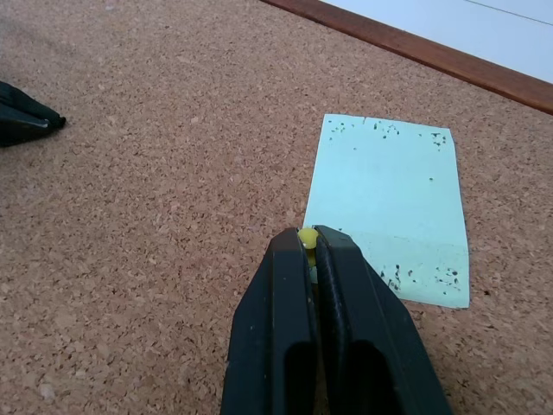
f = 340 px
What's the camera depth reading for the surface at (155, 128)?
Answer:
5.6 inches
The surface at (104, 175) nearer to the lens than the surface at (230, 284)?
Answer:
nope
Who's closer to the camera, the surface at (422, 230) or the surface at (80, 130)?
Answer:
the surface at (422, 230)
Give the depth of the surface at (457, 258) relative to the camera.
Answer:
4.2 inches
Not the pixel distance, the real one: how far is the surface at (422, 230) from the surface at (155, 128)?
Answer:
4.4 inches
